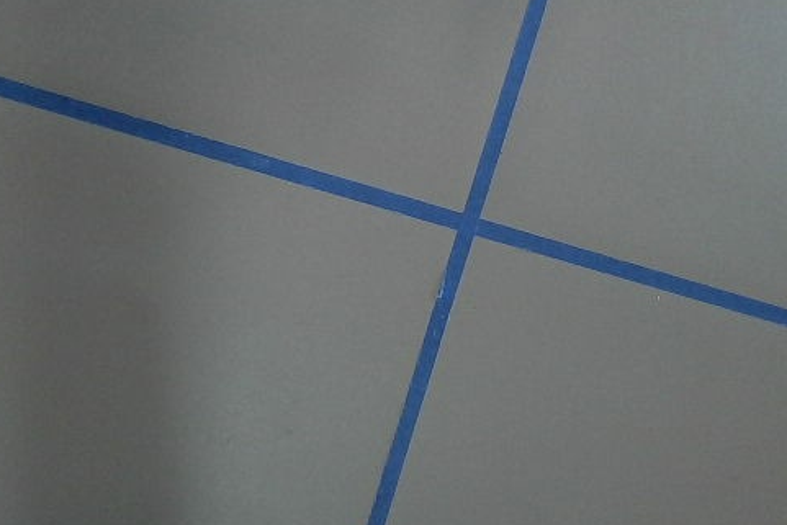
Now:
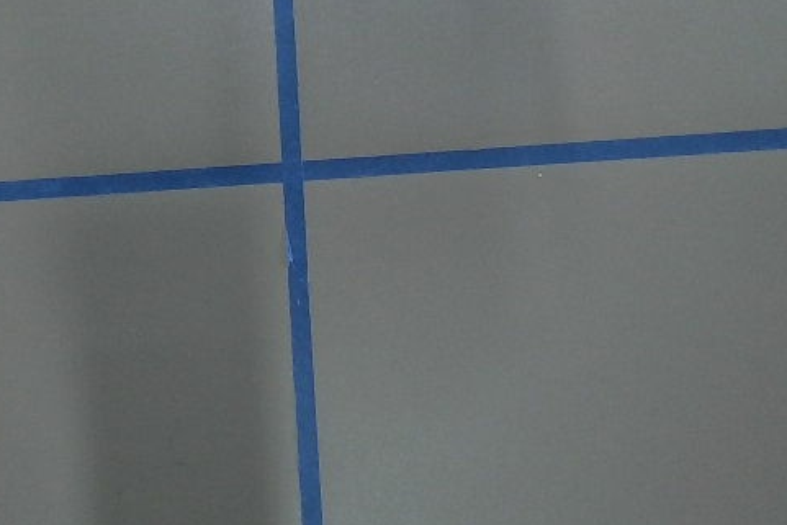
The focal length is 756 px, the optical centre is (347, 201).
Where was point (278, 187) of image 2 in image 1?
[453, 232]
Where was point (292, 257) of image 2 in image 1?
[441, 294]
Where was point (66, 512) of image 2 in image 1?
[176, 443]
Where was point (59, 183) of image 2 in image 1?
[267, 161]
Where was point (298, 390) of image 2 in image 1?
[407, 403]
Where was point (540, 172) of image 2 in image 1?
[659, 295]
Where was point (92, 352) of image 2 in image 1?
[245, 316]
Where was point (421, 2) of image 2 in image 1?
[623, 121]
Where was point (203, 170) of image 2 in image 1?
[395, 195]
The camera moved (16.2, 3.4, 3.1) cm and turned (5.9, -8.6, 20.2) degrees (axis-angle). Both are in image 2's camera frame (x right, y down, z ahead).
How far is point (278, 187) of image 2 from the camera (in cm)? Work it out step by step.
Match in image 1: (453, 232)
Lens distortion: small
Without the rotation = (453, 232) rotated by (-5.9, 8.6, -20.2) degrees = (589, 251)
Parallax in x = 589 - 278 = 311 px
Pixels from centre = 589 - 347 = 242 px
Depth = (focal length * move right - pixels from centre * move ahead) / parallax = (756 * 16.2 - 242 * 3.1) / 311 = (12247.2 - 750.2) / 311 = 11497 / 311 = 37.0 cm
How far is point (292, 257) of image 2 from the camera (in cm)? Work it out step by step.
Match in image 1: (441, 294)
Lens distortion: small
Without the rotation = (441, 294) rotated by (-5.9, 8.6, -20.2) degrees = (602, 316)
Parallax in x = 602 - 292 = 310 px
Pixels from centre = 602 - 347 = 255 px
Depth = (focal length * move right - pixels from centre * move ahead) / parallax = (756 * 16.2 - 255 * 3.1) / 310 = (12247.2 - 790.5) / 310 = 11456.7 / 310 = 37.0 cm
